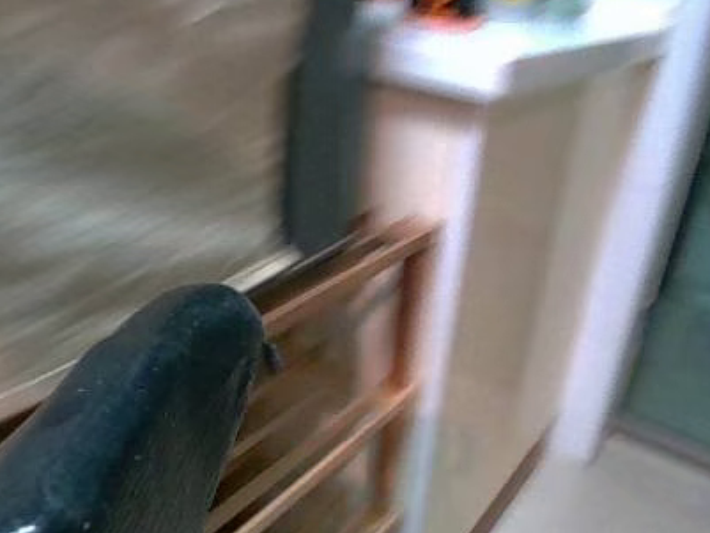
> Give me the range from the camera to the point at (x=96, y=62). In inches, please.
13.5
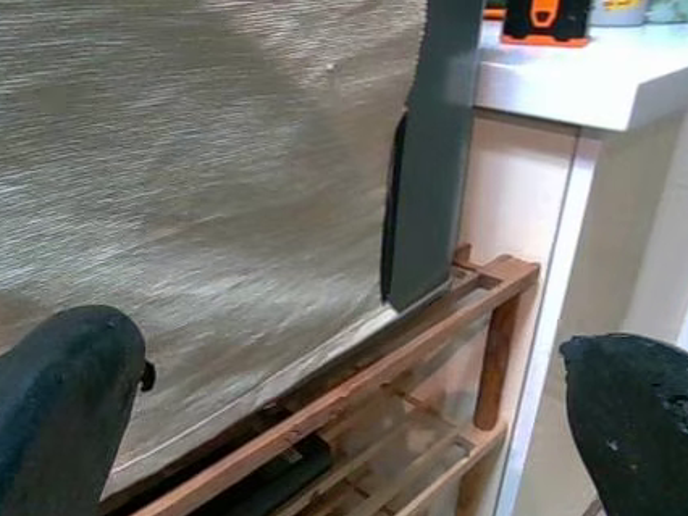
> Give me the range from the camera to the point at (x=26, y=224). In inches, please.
9.0
